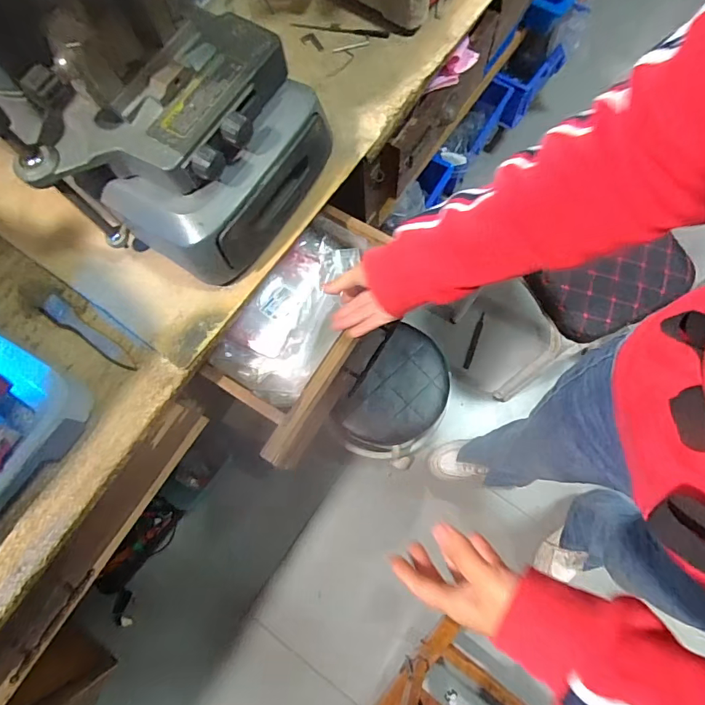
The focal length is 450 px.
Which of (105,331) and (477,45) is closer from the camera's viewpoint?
(105,331)

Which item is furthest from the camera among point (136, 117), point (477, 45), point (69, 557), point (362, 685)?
point (362, 685)

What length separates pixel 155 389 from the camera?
0.47 meters

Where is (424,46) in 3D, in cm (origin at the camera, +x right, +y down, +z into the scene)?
(9.4, -39.8, 58.2)

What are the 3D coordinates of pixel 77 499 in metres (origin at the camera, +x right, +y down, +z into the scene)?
(-0.276, 0.148, 0.449)

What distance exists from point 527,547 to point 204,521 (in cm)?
82.6

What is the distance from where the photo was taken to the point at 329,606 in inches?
45.22

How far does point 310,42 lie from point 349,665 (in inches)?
50.62

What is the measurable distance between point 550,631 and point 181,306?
439 millimetres

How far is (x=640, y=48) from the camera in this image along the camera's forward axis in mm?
1655

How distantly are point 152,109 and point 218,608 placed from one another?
1.13 meters

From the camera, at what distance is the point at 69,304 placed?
493 mm

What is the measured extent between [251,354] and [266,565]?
0.81 m

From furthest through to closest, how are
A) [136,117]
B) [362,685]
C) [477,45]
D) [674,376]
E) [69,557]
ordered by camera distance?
[362,685] → [477,45] → [69,557] → [136,117] → [674,376]

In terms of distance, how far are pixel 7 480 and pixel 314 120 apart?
0.46m

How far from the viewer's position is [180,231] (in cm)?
43.4

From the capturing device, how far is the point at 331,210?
59.4 cm

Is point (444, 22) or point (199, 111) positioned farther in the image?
point (444, 22)

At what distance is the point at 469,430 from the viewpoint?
116.5 centimetres

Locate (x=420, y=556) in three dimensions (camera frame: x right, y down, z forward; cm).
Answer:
(5.7, 17.1, 37.5)

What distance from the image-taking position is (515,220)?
33.9cm

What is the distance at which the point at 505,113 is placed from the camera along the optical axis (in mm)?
1209

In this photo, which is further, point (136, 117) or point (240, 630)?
point (240, 630)
